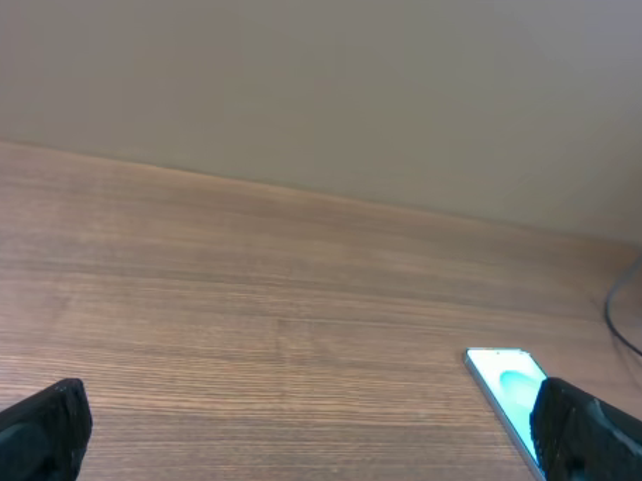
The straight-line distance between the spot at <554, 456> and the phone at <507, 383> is 32.2 cm.
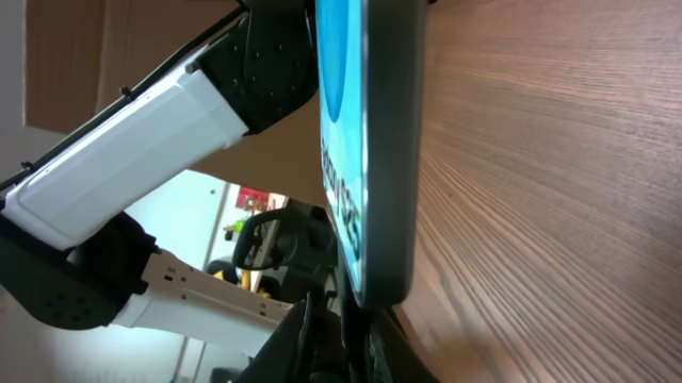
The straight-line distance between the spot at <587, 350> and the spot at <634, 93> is 21.3 cm.
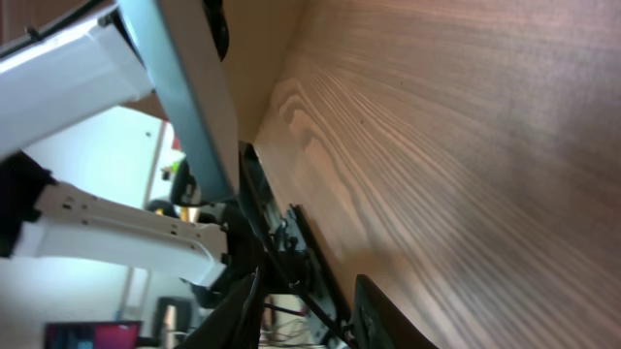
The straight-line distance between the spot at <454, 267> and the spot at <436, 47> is 24.5 cm.
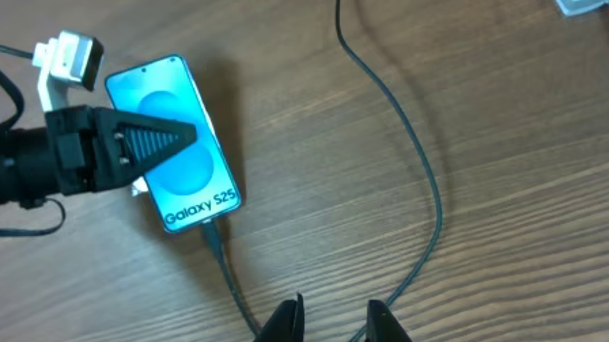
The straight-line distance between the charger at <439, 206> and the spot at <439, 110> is 7.7 cm.
